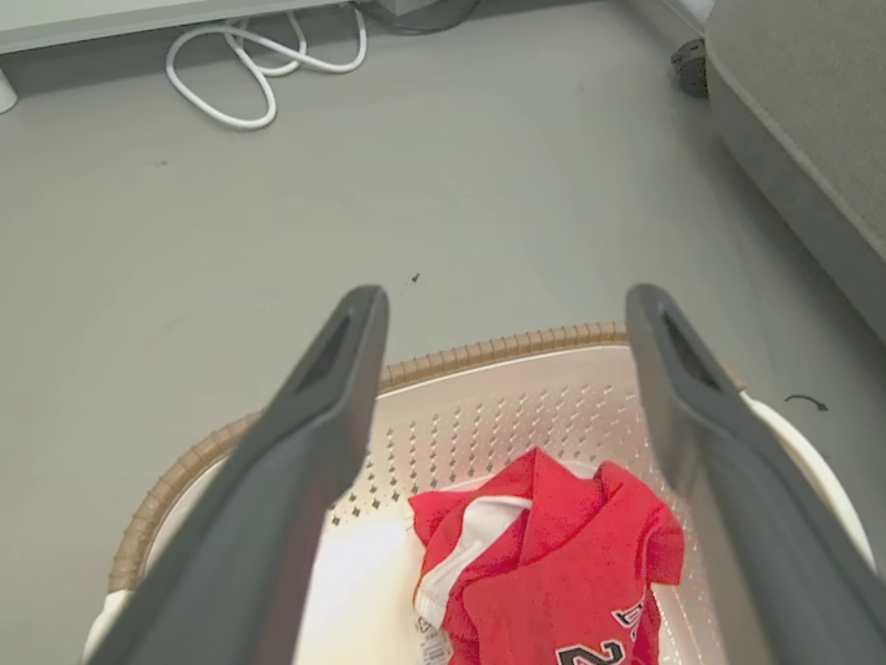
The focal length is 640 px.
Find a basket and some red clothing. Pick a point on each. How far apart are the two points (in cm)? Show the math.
Basket: pixel (494, 399), depth ≈ 33.5 cm
Red clothing: pixel (551, 542), depth ≈ 30.9 cm
Difference across the image ≈ 7.1 cm
Depth difference = 33.5 − 30.9 = 2.6 cm
Straight-line distance = √(difference across the image² + depth difference²) = √(7.1² + 2.6²) = 7.6 cm
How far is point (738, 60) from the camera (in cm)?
52.2
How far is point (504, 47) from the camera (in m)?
0.712
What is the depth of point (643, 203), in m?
0.602
